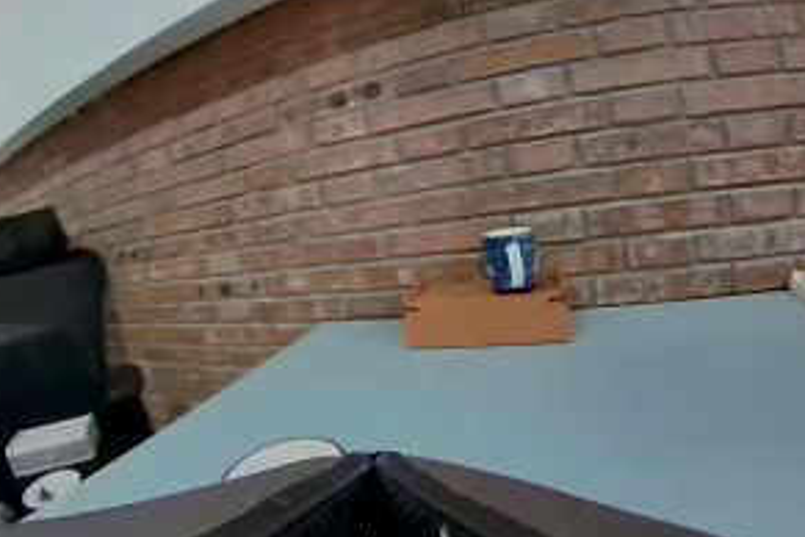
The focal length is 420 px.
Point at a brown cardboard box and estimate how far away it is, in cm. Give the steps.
Position in the image: (455, 308)
Endpoints: (404, 315), (567, 311)
Size in the image = sqrt((567 - 404)^2 + (315 - 311)^2) = 163 px
True size ≈ 23.4 cm
Depth = focal length * true size / size in the image = 420 * 23.4 / 163 = 60.3 cm
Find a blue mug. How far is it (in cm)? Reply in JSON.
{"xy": [510, 250], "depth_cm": 55.4}
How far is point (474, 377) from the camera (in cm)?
50.9
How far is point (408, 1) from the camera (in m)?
0.682
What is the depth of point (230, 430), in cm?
47.2
